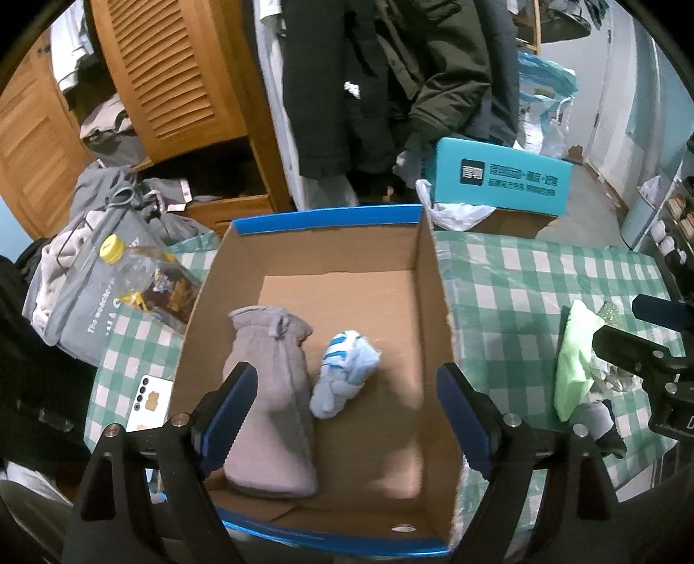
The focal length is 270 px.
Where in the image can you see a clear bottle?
(148, 278)

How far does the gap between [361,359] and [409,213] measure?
0.158m

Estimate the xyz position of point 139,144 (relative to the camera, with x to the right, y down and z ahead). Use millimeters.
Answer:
(-735, -528, 623)

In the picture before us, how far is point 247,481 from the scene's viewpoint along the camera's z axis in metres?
0.207

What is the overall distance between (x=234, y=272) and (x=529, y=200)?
1.915 feet

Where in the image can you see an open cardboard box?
[427,278]

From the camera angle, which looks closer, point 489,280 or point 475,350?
point 475,350

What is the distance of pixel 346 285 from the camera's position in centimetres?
35.1

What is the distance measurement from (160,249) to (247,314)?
0.141m

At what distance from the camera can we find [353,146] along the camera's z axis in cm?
51.3

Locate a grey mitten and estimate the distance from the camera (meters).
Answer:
[271, 391], 0.242 meters

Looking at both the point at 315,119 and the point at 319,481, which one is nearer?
the point at 319,481

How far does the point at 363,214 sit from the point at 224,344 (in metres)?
0.206

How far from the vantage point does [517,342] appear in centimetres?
28.0

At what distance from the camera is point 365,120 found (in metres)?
0.464

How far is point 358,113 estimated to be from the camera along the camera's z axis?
1.503 ft

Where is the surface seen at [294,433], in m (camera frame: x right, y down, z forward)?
(-0.049, 0.133, 0.224)

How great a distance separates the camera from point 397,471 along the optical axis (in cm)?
22.1

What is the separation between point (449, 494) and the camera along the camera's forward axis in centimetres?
13.4

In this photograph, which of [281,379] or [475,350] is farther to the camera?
[475,350]
